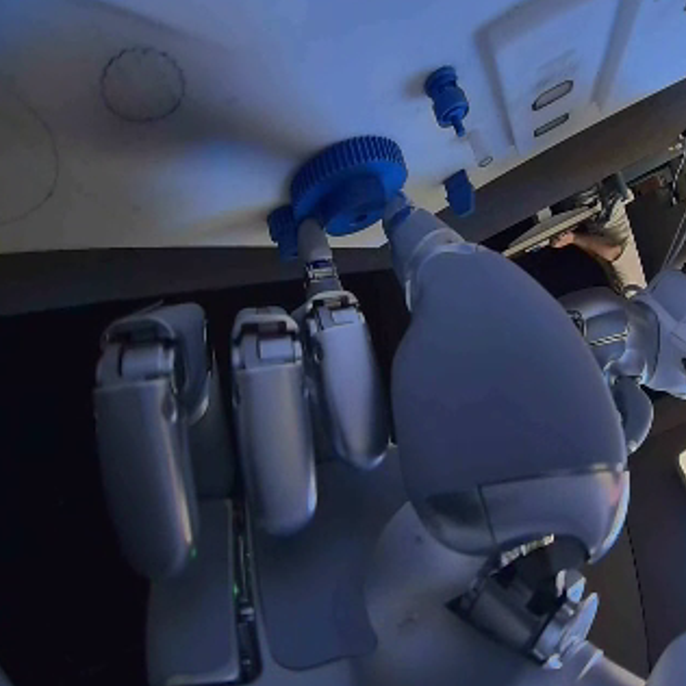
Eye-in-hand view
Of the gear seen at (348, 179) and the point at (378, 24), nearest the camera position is the point at (378, 24).
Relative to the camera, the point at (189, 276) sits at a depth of 20.8 cm.
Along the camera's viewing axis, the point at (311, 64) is 7.0 cm out.
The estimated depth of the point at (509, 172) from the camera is 21.5 cm.
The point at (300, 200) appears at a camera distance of 12.7 cm.
